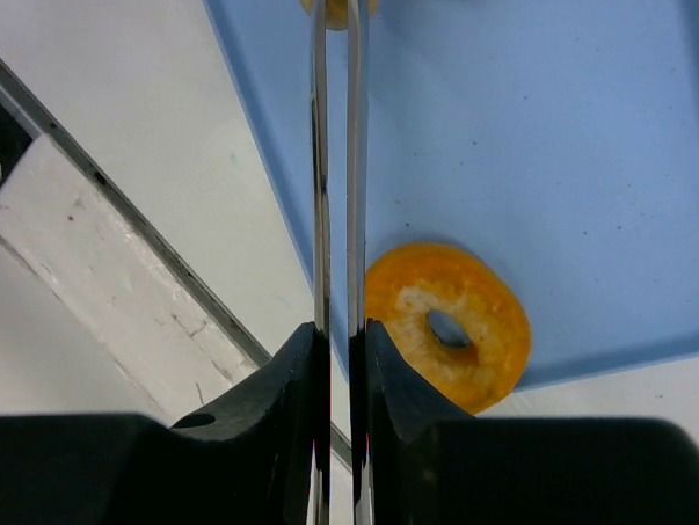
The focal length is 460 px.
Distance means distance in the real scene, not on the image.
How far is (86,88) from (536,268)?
0.29 metres

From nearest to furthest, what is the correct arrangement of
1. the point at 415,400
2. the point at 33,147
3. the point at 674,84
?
the point at 415,400 → the point at 674,84 → the point at 33,147

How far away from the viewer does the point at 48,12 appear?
27.8cm

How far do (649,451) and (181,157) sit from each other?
0.943 ft

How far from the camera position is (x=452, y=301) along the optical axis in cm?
22.3

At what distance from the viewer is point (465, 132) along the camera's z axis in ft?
0.77

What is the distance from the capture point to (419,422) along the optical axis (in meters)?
0.07

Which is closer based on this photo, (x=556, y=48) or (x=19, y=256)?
(x=556, y=48)

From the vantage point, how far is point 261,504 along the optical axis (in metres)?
0.06

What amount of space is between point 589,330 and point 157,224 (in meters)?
0.27

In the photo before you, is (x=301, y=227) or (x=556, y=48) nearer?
(x=556, y=48)

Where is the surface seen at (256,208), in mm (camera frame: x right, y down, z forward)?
(-55, -32, 275)

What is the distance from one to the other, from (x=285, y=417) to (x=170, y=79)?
0.820 feet

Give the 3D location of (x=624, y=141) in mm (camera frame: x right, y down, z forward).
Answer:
(132, -58, 217)

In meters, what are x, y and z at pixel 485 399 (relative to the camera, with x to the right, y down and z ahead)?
(0.069, 0.070, 0.231)

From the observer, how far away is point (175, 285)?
30.3 centimetres

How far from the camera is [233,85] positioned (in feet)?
0.83

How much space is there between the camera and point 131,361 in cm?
32.9

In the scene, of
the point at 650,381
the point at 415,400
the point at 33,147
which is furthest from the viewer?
the point at 33,147

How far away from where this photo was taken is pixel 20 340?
1.186 ft

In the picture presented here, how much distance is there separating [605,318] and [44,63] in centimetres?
36.3

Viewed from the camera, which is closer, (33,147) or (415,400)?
(415,400)

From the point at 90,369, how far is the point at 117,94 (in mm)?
204
